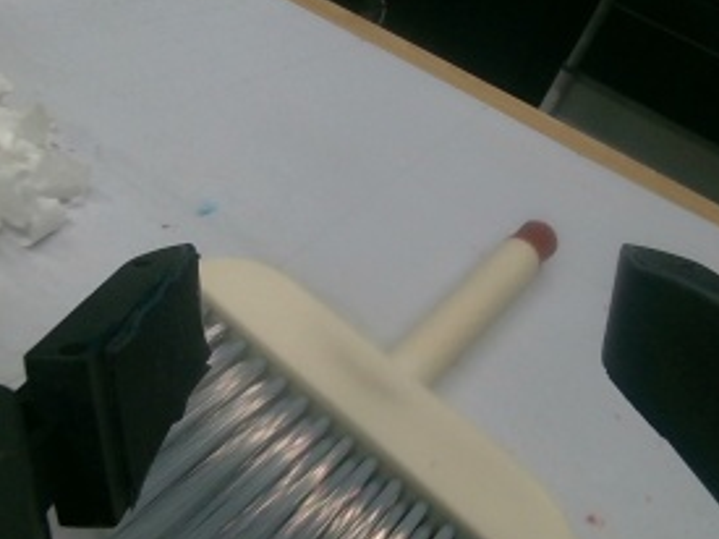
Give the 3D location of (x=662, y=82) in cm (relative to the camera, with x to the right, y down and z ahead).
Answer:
(79.2, -48.9, 146.8)

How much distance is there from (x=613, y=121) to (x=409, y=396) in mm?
1637

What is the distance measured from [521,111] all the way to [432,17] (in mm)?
1510

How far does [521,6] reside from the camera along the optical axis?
1.636 meters

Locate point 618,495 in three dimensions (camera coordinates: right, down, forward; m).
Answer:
(0.097, 0.084, 0.212)

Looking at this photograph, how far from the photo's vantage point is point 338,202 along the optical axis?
11.61 inches

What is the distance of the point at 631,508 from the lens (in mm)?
209

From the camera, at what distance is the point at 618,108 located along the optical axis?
1567 millimetres

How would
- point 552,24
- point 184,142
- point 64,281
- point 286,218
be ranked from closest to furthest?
point 64,281 → point 286,218 → point 184,142 → point 552,24

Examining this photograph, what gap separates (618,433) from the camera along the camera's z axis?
0.769 ft

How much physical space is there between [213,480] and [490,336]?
140 mm

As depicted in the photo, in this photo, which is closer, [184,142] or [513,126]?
[184,142]

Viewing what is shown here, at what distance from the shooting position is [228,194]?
27.4cm

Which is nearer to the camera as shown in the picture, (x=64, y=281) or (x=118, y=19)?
(x=64, y=281)

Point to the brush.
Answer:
(383, 430)

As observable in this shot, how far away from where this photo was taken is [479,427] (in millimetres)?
216

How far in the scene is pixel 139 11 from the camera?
1.290 feet

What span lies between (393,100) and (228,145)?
14.6 centimetres
